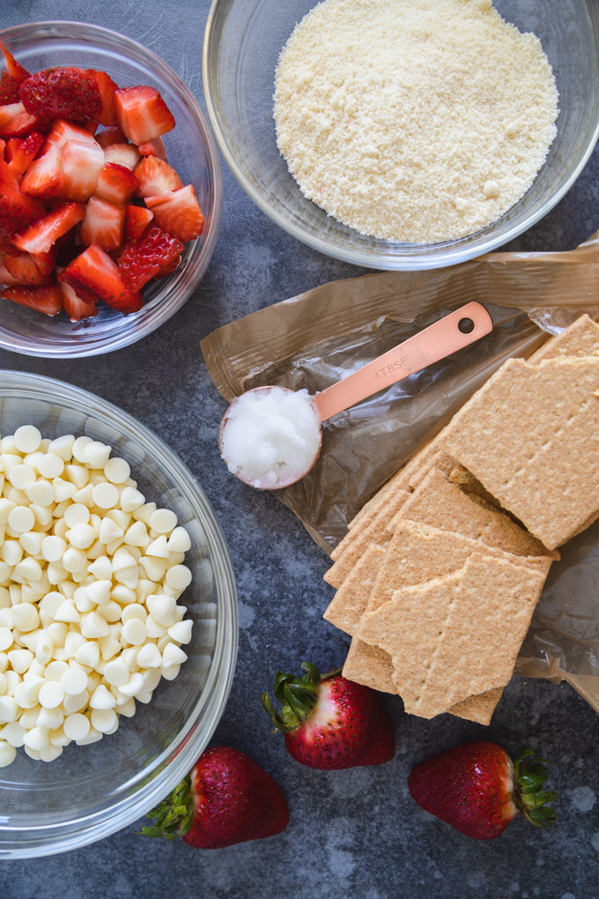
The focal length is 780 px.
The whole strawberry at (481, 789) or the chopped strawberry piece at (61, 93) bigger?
whole strawberry
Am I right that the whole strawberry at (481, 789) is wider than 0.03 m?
yes
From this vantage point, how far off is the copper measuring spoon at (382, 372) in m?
0.338
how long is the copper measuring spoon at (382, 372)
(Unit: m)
0.129
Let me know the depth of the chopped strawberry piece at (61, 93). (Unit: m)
0.300
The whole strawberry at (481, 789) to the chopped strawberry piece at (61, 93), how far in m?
0.326
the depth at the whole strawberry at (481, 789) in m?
0.330
